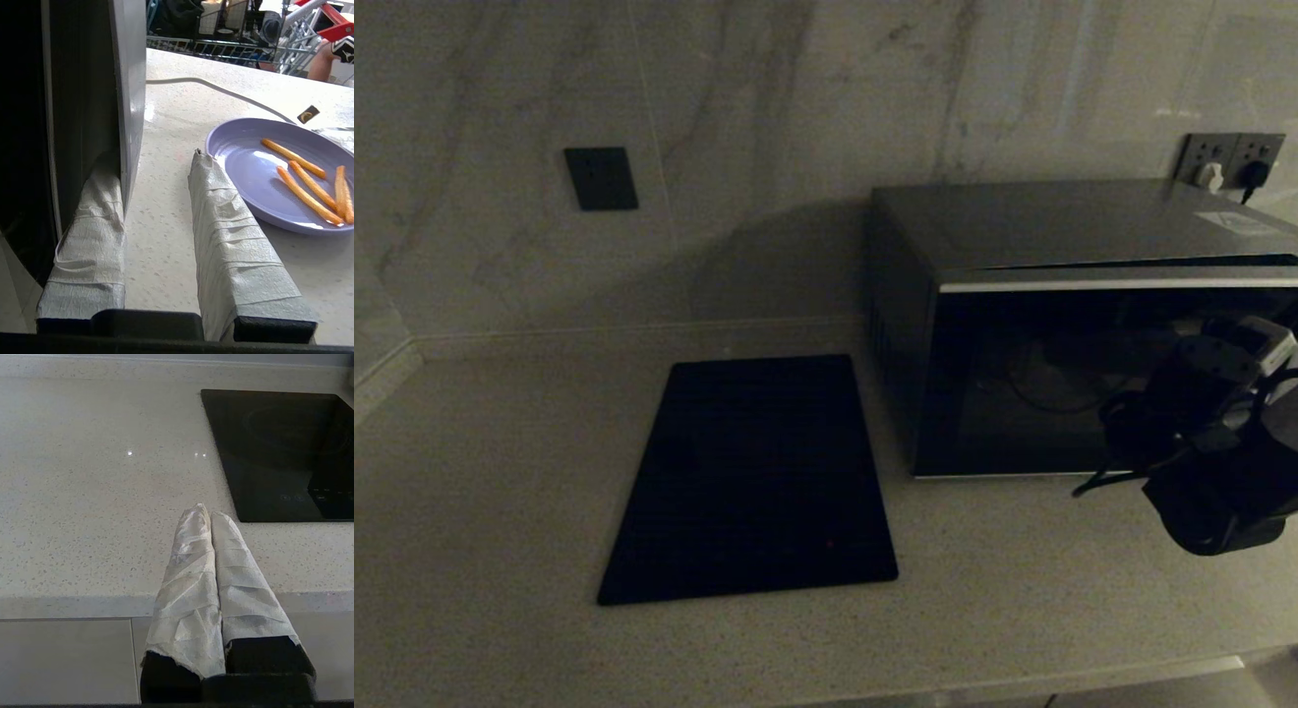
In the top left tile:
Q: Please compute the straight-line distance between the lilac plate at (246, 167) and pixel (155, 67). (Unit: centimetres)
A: About 27.9 cm.
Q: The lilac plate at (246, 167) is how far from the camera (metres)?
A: I'd say 0.415 m.
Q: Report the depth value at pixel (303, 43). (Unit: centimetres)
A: It's 102.9 cm away.
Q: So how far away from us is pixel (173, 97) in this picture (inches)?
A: The depth is 20.4 in.
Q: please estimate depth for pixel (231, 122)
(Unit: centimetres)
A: Looks like 44.0 cm.
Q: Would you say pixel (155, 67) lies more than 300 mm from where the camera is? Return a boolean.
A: true
